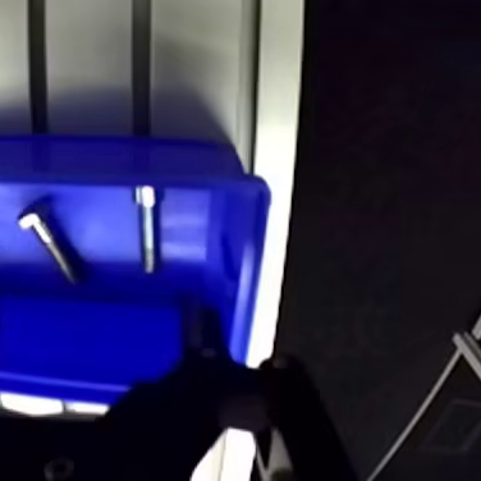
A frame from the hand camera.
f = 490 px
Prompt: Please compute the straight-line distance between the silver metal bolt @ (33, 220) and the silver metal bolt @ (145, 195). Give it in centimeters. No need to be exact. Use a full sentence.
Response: The silver metal bolt @ (33, 220) and the silver metal bolt @ (145, 195) sit about 5 cm from each other.

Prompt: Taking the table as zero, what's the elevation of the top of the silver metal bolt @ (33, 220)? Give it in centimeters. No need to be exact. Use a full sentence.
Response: Measured up from the table, the highest point of the silver metal bolt @ (33, 220) is at 2 cm.

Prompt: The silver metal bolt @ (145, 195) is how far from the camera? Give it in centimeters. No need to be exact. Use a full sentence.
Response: The estimated depth of the silver metal bolt @ (145, 195) from the camera is 23 cm.

